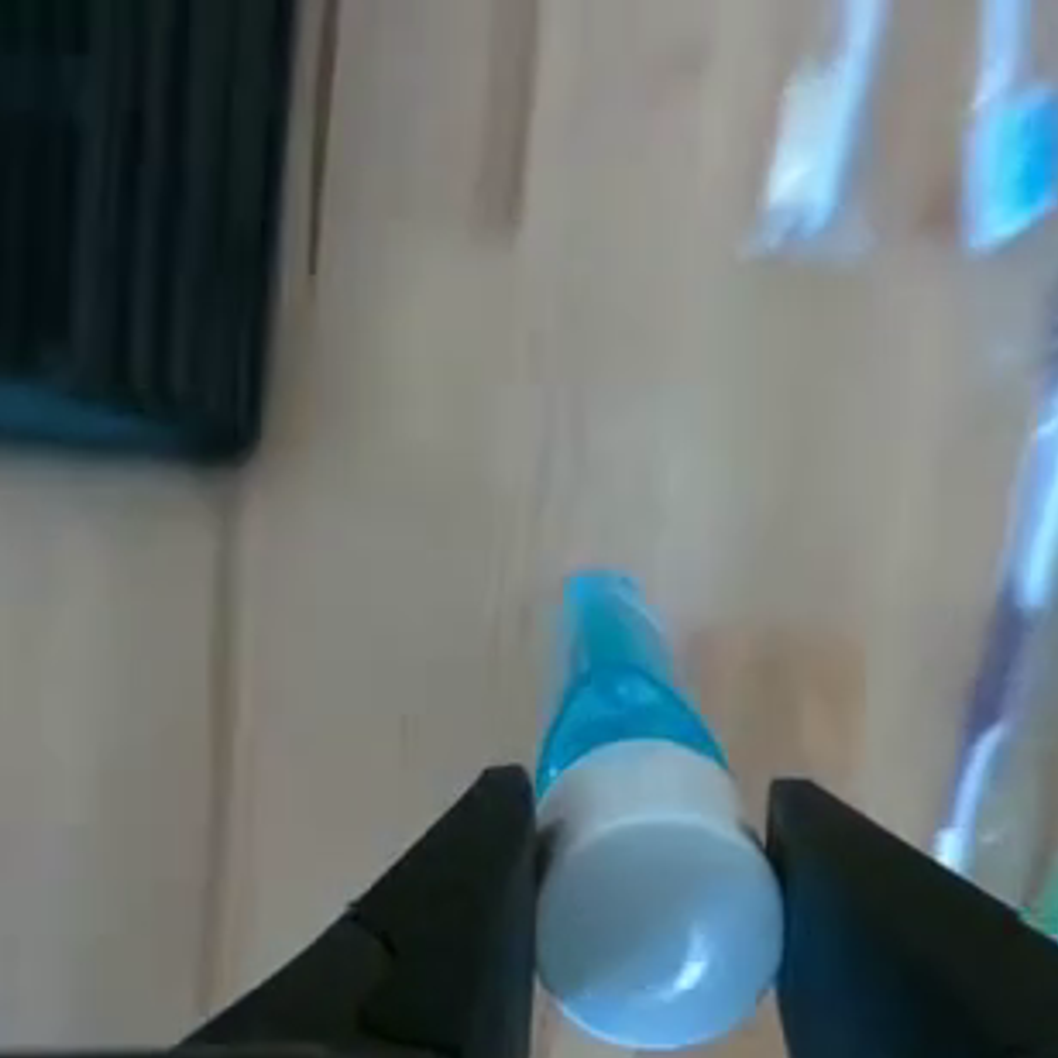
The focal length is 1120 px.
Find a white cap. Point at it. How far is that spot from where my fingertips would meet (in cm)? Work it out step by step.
Where the fingertips would meet: pixel (648, 824), depth ≈ 11.0 cm
White cap: pixel (620, 808), depth ≈ 9.5 cm
Forward = object depth − fingertip depth = 9.5 − 11.0 = -1.5 cm
Right of the fingertips ≈ -0.4 cm
Down from the fingertips ≈ -0.4 cm
Distance = √(forward² + right² + down²) = √((-1.5)² + (-0.4)² + (-0.4)²) = 1.6 cm
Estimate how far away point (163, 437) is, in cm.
23.8
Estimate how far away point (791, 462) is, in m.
0.256
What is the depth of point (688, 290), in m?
0.254
